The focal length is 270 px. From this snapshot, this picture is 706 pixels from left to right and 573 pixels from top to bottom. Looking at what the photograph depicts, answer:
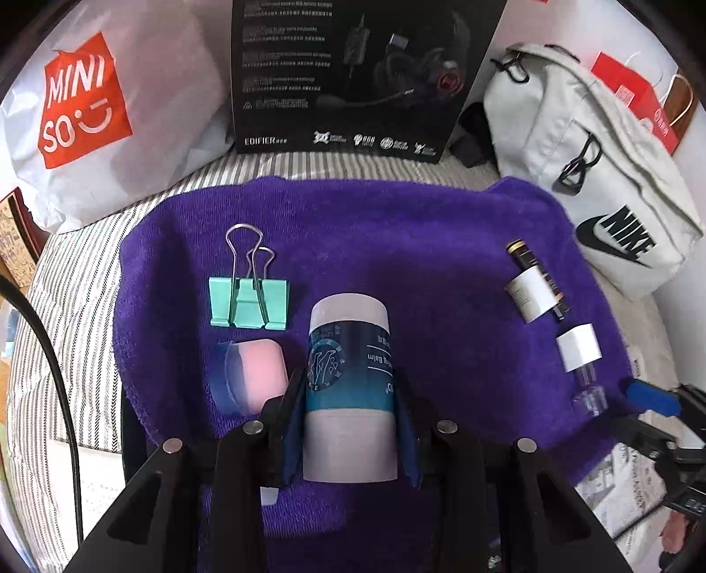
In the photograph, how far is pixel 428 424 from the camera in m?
0.08

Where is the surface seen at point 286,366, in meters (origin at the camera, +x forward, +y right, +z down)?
(0.129, -0.033, 0.040)

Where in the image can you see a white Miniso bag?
[100,113]

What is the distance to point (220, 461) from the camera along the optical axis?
57 millimetres

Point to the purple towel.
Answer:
[375,229]

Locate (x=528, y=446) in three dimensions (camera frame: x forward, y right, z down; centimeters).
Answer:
(5.9, 5.4, 4.7)

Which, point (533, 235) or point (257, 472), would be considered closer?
point (257, 472)

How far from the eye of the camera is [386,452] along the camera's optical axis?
8.3 cm

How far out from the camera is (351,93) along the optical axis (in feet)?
0.63

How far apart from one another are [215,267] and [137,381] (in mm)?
82

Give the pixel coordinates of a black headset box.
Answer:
[353,73]

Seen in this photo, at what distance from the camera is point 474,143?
0.28m

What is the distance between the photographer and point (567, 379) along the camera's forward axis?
14.9cm

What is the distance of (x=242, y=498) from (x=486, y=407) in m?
0.14

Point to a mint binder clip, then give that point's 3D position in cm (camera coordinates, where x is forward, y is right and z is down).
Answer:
(249, 302), at (13.0, -5.2, 0.8)

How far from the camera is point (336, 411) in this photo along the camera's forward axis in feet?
0.28

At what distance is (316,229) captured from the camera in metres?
0.17

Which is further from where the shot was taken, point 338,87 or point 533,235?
point 533,235

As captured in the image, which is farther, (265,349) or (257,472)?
(265,349)

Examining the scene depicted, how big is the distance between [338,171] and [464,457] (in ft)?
0.75

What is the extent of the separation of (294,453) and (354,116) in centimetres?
25.1
